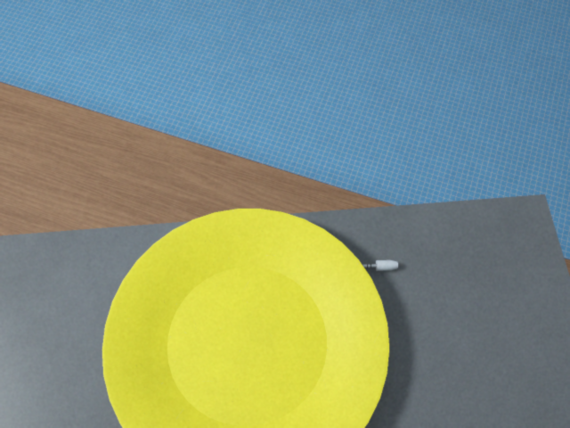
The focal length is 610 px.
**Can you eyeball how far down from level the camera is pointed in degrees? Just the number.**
64

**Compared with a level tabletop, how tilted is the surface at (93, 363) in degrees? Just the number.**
0

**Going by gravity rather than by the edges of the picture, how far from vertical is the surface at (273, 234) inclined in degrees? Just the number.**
68

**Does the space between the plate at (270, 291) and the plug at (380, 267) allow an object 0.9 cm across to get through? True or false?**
True.

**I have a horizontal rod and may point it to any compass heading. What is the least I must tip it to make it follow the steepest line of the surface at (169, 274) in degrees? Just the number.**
22

